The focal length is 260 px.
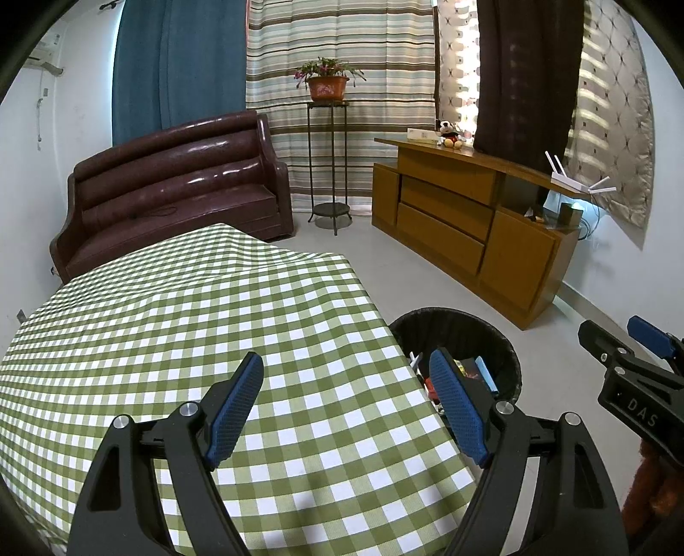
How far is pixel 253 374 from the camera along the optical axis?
9.8 centimetres

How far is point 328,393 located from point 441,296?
116.4 cm

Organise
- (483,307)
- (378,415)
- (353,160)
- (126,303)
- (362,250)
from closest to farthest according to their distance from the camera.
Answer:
(378,415) → (126,303) → (483,307) → (362,250) → (353,160)

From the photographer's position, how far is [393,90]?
5.141 ft

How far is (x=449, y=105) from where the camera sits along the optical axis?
1491 mm

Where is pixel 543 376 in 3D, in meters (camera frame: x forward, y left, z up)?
(0.804, -0.810, -0.366)

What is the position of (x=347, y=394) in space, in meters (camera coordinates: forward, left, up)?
(0.212, -0.001, -0.093)

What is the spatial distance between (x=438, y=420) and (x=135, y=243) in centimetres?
176.0

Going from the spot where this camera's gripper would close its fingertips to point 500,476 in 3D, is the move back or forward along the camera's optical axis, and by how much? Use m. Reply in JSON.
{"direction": "back", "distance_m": 0.088}

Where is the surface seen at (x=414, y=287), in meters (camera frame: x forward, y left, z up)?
(1.330, -0.349, -0.003)

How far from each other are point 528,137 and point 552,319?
3.292ft

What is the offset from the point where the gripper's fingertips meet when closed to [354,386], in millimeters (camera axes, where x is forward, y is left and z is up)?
(87, -7, -52)

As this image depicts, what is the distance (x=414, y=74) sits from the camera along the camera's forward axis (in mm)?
1464

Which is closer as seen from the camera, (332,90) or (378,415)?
(378,415)

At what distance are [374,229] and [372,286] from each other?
2.378ft

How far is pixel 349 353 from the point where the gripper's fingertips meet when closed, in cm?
12.1

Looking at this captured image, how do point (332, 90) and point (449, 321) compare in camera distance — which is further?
point (332, 90)

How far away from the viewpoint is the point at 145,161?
1412 millimetres

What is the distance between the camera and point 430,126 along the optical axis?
168.8 cm

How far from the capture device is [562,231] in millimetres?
794

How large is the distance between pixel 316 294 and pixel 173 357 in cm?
19.1

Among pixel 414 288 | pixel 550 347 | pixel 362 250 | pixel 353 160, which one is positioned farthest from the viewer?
pixel 353 160

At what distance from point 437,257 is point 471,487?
4.682ft

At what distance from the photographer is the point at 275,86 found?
1.661m

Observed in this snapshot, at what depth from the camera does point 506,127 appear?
110.3 centimetres

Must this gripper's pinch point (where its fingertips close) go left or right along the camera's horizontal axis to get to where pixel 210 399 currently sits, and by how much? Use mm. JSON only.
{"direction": "left", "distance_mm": 46}

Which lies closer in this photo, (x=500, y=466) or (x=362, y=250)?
(x=500, y=466)
